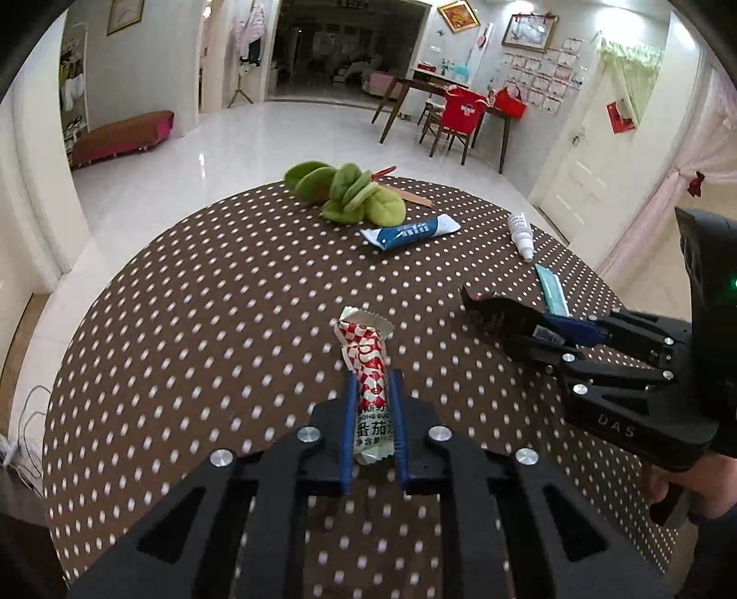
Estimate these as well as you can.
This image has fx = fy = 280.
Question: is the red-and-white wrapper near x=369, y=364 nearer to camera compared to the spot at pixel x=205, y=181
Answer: yes

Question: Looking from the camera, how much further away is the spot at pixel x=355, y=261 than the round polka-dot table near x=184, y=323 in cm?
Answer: 5.8

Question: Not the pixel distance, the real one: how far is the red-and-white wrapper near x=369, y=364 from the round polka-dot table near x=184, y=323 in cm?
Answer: 10.9

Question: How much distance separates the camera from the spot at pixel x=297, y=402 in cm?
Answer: 12.9

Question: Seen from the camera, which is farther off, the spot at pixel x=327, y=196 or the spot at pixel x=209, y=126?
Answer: spot at pixel x=209, y=126

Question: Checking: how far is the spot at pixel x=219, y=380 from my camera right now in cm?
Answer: 12.6

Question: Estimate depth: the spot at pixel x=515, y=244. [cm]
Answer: 25.7

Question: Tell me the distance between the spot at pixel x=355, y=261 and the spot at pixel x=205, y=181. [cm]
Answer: 192.9

